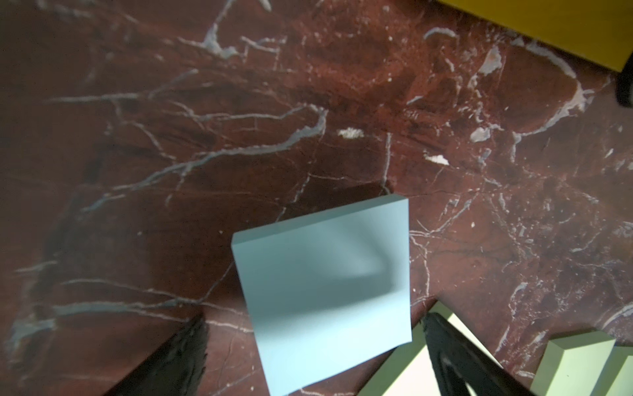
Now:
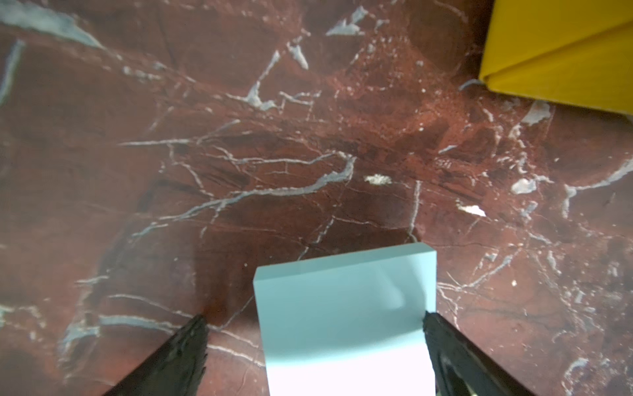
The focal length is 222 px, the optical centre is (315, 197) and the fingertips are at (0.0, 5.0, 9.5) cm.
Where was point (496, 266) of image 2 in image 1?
[458, 210]
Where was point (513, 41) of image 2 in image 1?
out of view
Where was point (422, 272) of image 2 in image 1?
[396, 222]
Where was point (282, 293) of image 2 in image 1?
[263, 258]
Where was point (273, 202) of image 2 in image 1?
[244, 162]
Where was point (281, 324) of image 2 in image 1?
[266, 288]
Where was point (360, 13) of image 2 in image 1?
out of view
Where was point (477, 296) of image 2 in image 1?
[443, 239]
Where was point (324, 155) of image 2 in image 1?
[295, 108]
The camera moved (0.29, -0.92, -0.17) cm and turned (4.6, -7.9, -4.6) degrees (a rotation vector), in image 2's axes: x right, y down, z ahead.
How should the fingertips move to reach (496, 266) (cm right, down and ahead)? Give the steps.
In image 1: (458, 210)
Lens distortion: small, but non-square pixels can throw off triangulation
Depth by eye ~ 11.2 cm
Right of the camera ~ 9.1 cm
Down from the camera ~ 3.3 cm
From the fingertips = (right, down, depth) - fingertips = (9.1, 3.3, 11.2) - (0.0, 5.0, 9.5) = (9.1, -1.7, 1.7) cm
Would closing now pinch that exact spot? no
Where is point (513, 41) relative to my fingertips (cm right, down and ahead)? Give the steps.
In image 1: out of view, so can't triangulate
Depth by eye ~ 7.7 cm
Right of the camera ~ 6.9 cm
Down from the camera ~ -5.1 cm
From the fingertips = (right, down, depth) - fingertips = (6.9, -5.1, 7.7) - (0.0, 5.0, 9.5) = (6.9, -10.1, -1.8) cm
Would closing now pinch that exact spot? no
